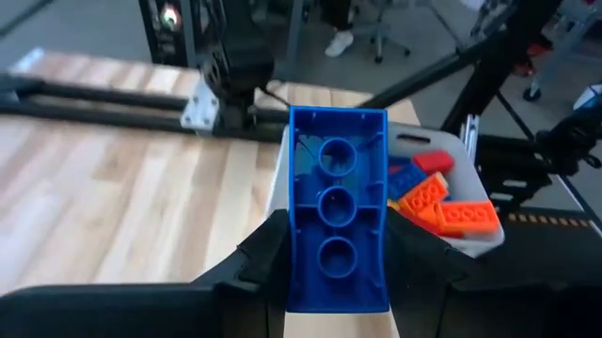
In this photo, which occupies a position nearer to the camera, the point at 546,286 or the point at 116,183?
the point at 546,286

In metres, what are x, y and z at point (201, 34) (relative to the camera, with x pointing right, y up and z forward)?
(-0.643, 0.870, 1.906)

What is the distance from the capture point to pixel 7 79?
1.621 feet

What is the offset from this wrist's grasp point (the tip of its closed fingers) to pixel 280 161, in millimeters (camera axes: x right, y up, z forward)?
(-40, 32, 288)

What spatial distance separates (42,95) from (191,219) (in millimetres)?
358

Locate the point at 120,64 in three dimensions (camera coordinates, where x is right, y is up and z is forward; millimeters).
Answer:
(-367, 217, 605)

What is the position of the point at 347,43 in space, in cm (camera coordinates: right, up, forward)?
(38.8, 114.4, 269.6)

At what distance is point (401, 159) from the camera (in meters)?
0.50

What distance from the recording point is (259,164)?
48.4cm

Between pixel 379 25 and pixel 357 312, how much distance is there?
3.17m

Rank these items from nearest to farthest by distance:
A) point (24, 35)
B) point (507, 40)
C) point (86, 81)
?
point (507, 40), point (86, 81), point (24, 35)

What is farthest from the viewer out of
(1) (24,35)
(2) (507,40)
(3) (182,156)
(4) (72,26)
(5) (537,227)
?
(4) (72,26)

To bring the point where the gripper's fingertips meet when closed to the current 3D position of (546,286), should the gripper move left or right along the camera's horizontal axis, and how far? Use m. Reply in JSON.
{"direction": "right", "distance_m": 0.021}

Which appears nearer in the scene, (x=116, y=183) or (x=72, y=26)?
(x=116, y=183)

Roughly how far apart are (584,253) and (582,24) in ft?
5.74

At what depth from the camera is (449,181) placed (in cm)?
46.1

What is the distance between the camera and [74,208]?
38.4 cm

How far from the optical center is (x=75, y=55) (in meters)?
0.60

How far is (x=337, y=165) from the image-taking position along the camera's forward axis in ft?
0.36

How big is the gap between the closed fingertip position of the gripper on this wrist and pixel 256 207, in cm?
33.0

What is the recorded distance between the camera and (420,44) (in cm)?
297.3

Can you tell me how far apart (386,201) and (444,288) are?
0.04 m

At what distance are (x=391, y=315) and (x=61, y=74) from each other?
67.9cm

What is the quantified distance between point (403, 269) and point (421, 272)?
0.01 m

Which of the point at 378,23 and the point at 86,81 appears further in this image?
the point at 378,23

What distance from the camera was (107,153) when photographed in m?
0.45

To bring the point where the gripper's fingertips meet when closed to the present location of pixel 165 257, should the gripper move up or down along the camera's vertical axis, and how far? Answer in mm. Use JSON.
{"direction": "down", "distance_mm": 83}
